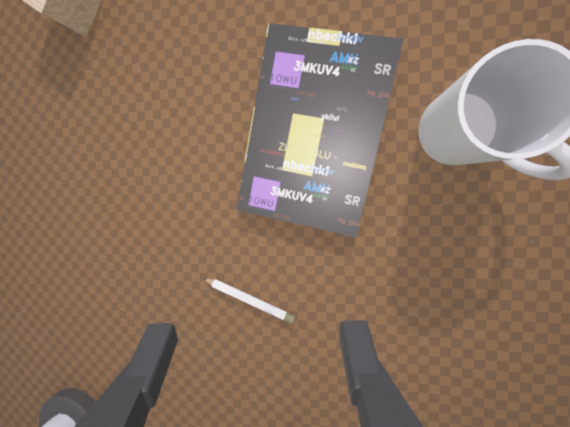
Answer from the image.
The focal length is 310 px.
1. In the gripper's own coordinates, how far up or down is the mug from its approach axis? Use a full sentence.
Viewed through the wrist-mounted camera, the mug is displaced vertically from the gripper's boresight by 1.1 inches up.
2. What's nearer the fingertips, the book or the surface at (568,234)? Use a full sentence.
Between the book and the surface at (568,234), the closer to the fingers is the book.
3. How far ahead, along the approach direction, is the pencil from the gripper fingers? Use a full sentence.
The along-axis distance from the fingertips to the pencil works out to 7.3 inches.
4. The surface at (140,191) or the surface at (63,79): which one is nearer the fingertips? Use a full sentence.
Checking the surface at (140,191) against the surface at (63,79), the one nearer my gripper is the surface at (140,191).
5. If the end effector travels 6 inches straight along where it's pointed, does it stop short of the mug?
yes
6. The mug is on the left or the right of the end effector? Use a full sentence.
To bring the tool in line with the mug, nudge it right.
